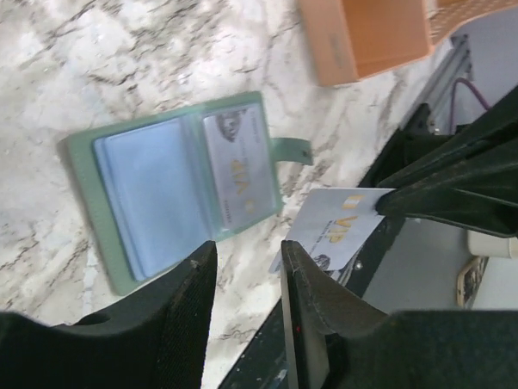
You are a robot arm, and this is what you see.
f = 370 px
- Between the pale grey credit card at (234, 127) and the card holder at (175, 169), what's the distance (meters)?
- 0.06 meters
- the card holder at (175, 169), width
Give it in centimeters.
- 10 centimeters
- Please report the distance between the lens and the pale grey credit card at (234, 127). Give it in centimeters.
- 29 centimeters
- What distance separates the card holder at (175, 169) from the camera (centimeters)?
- 26 centimeters
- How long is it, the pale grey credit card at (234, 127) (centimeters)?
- 9 centimeters
